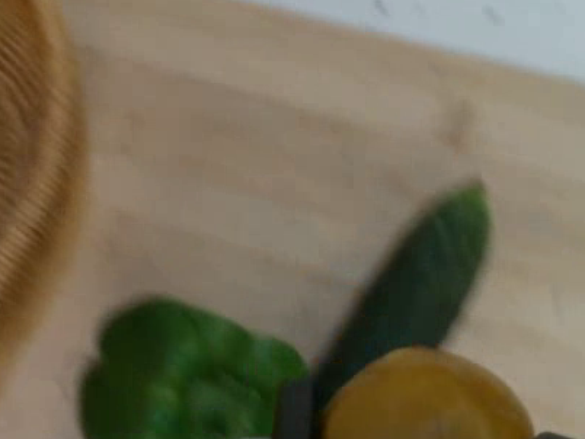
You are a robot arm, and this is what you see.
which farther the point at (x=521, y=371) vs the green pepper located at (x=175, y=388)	The point at (x=521, y=371).
